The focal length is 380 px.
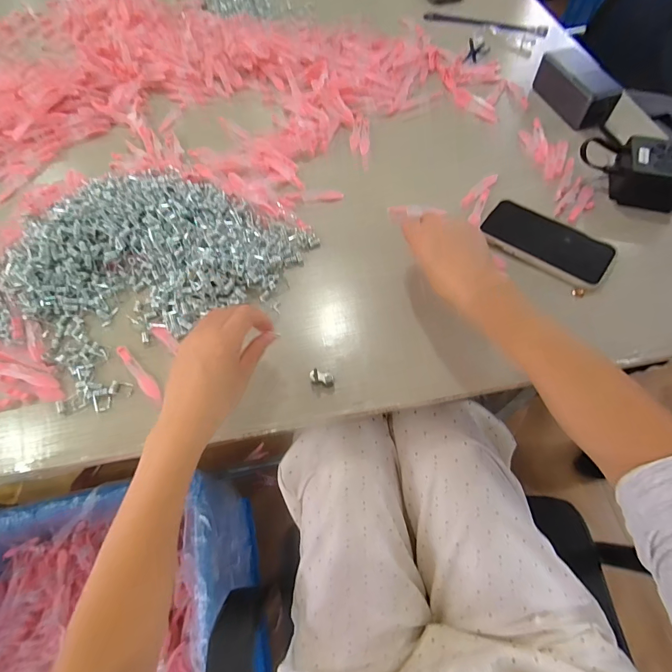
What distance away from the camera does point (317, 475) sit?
40.9 centimetres

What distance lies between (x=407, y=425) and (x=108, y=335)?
348mm

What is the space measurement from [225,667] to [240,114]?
0.730 m

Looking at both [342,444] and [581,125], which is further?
[581,125]

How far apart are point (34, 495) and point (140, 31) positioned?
112.0 centimetres

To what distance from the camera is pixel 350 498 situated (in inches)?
15.53

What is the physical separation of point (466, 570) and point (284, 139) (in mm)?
580

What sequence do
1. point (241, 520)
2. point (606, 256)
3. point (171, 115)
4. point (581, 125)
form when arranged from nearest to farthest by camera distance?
point (606, 256)
point (581, 125)
point (171, 115)
point (241, 520)

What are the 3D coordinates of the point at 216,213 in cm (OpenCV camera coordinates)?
(-15.3, -15.6, 48.9)

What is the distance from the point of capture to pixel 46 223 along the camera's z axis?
1.489 ft

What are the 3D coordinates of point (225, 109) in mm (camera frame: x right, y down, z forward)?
(-181, -370, 626)

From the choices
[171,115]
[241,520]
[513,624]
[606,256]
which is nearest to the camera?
[513,624]

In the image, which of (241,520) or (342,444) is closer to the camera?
(342,444)

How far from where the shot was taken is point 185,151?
1.869 ft

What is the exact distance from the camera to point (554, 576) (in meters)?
0.401

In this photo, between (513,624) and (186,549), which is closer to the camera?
(513,624)

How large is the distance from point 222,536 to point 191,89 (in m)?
0.773

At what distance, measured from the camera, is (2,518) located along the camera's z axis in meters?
0.675

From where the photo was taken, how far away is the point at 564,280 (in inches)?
16.69

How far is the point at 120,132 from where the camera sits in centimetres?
61.1

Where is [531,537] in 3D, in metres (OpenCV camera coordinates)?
(0.207, 0.213, 0.405)

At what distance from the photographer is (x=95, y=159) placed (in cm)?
59.9

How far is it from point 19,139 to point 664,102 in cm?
103.7
